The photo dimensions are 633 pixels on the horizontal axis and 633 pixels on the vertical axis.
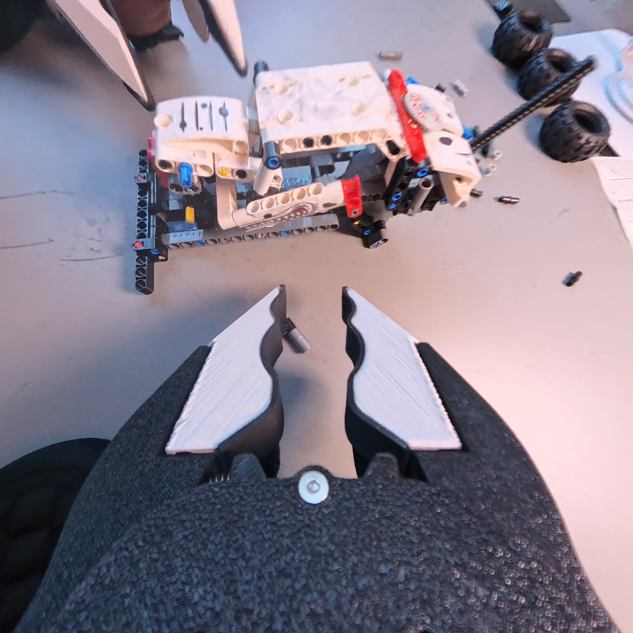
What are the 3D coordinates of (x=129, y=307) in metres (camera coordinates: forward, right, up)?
(0.163, -0.115, 0.006)

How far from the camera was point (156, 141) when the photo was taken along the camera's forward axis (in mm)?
115

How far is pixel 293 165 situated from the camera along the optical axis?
13.8 centimetres

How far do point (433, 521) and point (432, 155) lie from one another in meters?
0.148

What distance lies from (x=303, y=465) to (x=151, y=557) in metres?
0.120

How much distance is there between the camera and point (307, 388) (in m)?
0.165

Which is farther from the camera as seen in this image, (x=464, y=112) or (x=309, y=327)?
(x=464, y=112)

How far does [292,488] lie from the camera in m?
0.052

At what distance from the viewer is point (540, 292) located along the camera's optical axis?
0.210m

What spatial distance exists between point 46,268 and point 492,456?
0.237 meters

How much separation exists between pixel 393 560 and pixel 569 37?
54.4 centimetres

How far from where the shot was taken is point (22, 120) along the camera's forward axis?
0.187 metres

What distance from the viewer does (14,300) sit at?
6.08 inches

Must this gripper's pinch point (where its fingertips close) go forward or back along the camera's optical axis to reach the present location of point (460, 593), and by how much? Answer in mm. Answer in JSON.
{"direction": "back", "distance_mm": 113}

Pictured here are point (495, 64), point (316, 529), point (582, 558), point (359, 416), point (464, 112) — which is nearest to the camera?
point (316, 529)

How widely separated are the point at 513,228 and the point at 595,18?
384 millimetres

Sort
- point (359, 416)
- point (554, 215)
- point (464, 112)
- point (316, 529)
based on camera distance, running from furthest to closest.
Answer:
point (464, 112) → point (554, 215) → point (359, 416) → point (316, 529)

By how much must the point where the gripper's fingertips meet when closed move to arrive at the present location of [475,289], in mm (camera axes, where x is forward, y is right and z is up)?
(50, 121, 6)

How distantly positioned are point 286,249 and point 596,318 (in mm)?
250

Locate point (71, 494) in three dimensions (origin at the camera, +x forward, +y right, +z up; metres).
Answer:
(0.118, -0.109, -0.079)

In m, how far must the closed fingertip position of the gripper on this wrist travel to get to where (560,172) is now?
0.280

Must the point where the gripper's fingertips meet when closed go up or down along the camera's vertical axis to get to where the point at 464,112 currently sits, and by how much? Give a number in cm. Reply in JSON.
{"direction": "up", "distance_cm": 18.3}

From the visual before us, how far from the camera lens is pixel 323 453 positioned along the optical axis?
0.155m

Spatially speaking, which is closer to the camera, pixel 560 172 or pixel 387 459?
pixel 387 459

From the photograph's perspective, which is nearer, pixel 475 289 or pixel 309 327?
pixel 309 327

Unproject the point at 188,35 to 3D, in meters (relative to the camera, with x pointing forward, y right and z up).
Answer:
(0.233, -0.112, 0.246)

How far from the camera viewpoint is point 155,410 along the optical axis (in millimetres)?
71
